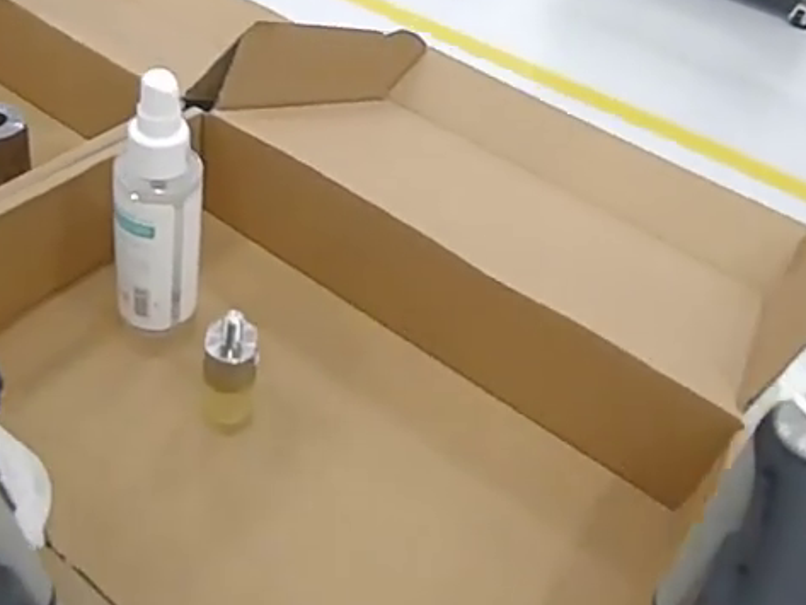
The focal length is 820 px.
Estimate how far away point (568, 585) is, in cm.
35.0
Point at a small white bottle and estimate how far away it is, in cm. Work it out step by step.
Position in the image: (154, 176)
Edges: (115, 199), (202, 203)
Size in the image = √((202 − 115)² + (203 − 199)²) = 87 px
Real size ≈ 3.8 cm
Depth = focal length × real size / size in the image = 820 × 3.8 / 87 = 35.8 cm
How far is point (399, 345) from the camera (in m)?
0.441
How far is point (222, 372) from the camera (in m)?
0.366
